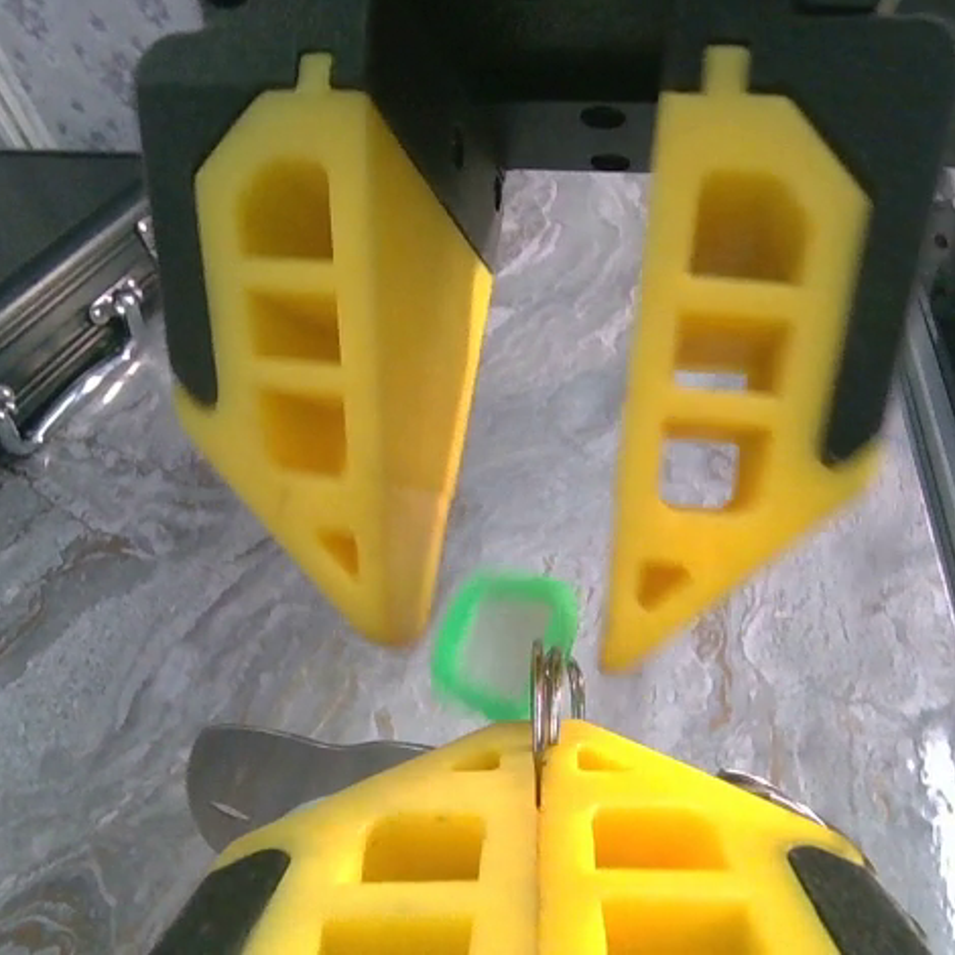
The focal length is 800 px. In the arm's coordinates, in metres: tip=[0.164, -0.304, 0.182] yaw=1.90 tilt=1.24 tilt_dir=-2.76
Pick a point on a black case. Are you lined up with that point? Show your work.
Black case: at (9, 263)
Going straight down, the gripper lands at: (533, 768)
Offset right in the picture ≈ -0.286 m
Offset up in the picture ≈ 0.321 m
Picture right, in the arm's axes = (cos(yaw), sin(yaw)) = (cos(1.90), sin(1.90)) = (-0.323, 0.946)
Picture up, in the arm's axes = (-sin(yaw), cos(yaw)) = (-0.946, -0.323)
Move = offset right × picture right + offset up × picture up = -0.286 × (-0.323, 0.946) + 0.321 × (-0.946, -0.323) = (-0.211, -0.374) m
Target = tip + move = (0.164, -0.304) + (-0.211, -0.374) = (-0.047, -0.678) m
Distance to move = √((-0.211)² + (-0.374)²) = 0.429 m
Lined up (within 0.02 m)? 0.429 ≥ 0.02, so no
